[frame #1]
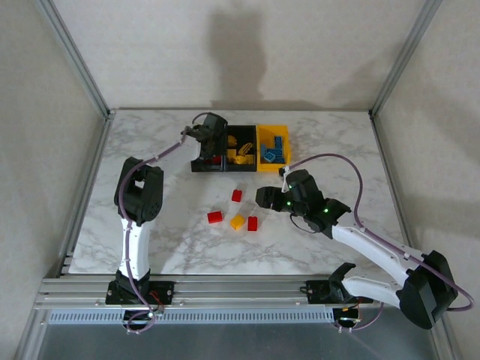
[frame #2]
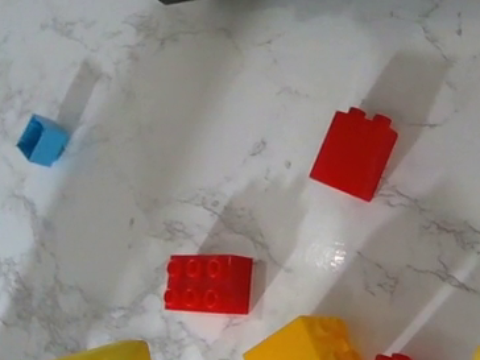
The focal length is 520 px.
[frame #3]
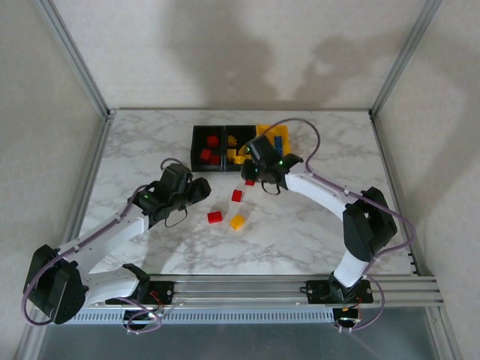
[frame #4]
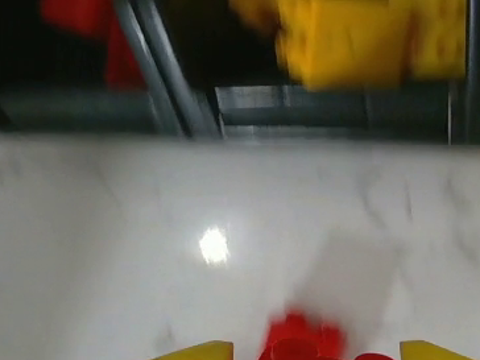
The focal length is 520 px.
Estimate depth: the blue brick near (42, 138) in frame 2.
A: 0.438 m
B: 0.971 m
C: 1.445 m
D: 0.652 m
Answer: A
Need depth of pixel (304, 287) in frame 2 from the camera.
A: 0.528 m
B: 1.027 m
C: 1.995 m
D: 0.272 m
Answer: D
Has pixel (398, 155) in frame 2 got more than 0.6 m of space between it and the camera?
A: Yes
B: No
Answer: B
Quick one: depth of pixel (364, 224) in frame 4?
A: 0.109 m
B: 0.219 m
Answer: B
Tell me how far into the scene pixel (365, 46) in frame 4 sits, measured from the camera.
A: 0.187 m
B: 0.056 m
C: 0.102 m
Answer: A
